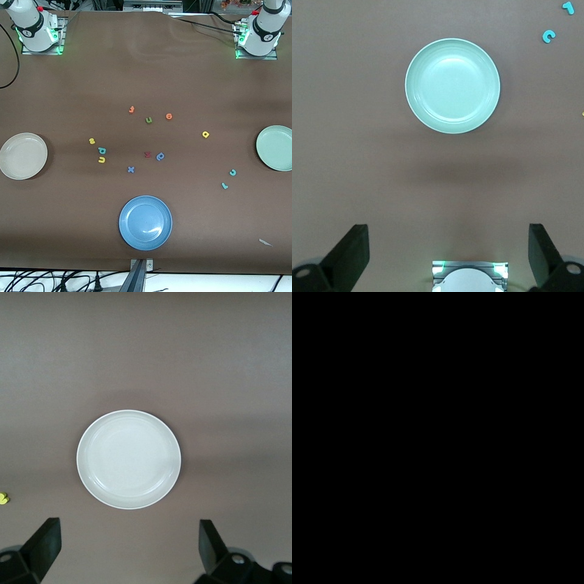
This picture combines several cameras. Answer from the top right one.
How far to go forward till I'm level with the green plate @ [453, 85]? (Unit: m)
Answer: 0.426 metres.
